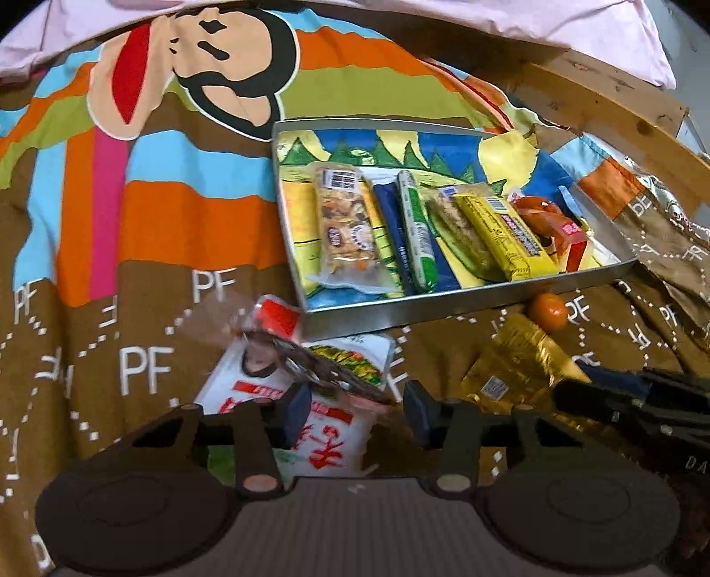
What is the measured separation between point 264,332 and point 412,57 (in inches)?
18.42

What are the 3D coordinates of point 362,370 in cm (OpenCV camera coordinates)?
(0.3, 3.7, 19.3)

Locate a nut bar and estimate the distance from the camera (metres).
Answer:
[346, 231], 0.217 metres

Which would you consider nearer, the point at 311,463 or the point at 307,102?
the point at 311,463

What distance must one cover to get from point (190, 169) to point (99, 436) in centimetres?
20.9

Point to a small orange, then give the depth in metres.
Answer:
(548, 311), 0.224 metres

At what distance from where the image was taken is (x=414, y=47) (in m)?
0.531

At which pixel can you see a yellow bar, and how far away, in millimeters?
[506, 233], 237 millimeters

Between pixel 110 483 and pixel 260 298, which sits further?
pixel 260 298

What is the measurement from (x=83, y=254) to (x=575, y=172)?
22.16 inches

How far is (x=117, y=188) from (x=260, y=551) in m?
0.297

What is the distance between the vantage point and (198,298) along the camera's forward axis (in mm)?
191

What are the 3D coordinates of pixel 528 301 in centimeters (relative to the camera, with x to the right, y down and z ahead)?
(13.9, -0.5, 24.3)

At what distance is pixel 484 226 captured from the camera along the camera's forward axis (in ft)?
0.798

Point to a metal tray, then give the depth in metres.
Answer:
(448, 304), 0.209 metres

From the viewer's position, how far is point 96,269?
0.617ft

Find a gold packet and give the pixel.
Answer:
(519,373)

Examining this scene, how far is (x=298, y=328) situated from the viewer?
20.7 cm

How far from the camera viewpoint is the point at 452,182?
1.104 feet

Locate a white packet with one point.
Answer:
[320,435]

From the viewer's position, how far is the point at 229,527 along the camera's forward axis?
0.150 feet

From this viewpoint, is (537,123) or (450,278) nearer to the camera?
(450,278)

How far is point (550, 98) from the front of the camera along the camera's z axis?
0.454 m
